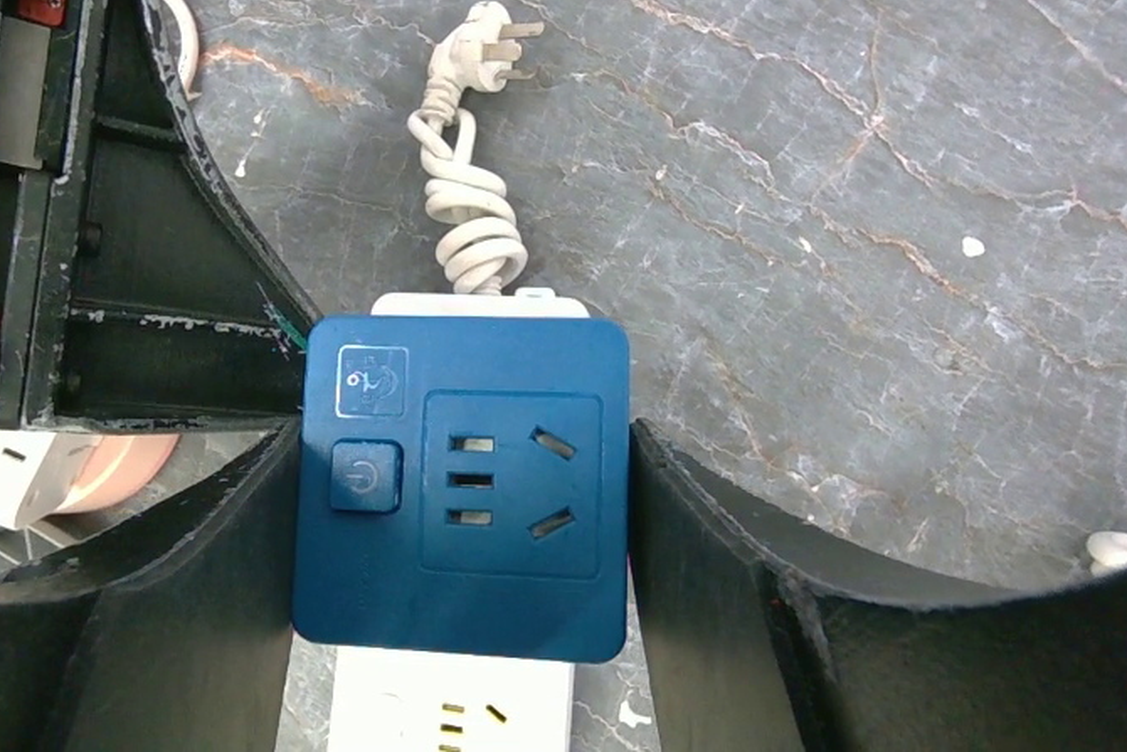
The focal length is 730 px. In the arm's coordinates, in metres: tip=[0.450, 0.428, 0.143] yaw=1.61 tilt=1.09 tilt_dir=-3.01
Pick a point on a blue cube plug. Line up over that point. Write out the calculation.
Blue cube plug: pixel (465, 483)
Going straight down, the gripper lands at: (468, 432)
Gap right in the picture ≈ 0.003 m
Gap up in the picture ≈ -0.011 m
Picture right, in the arm's axes = (cos(yaw), sin(yaw)) = (cos(1.61), sin(1.61)) = (-0.039, 0.999)
Picture up, in the arm's axes = (-sin(yaw), cos(yaw)) = (-0.999, -0.039)
Move = gap right · picture right + gap up · picture up = 0.003 · (-0.039, 0.999) + (-0.011) · (-0.999, -0.039) = (0.011, 0.003) m
Goal = tip + move = (0.450, 0.428) + (0.011, 0.003) = (0.461, 0.431) m
Distance to move = √(0.011² + 0.003²) = 0.011 m
Lined up before moving (within 0.02 m)? 0.011 < 0.02, so yes
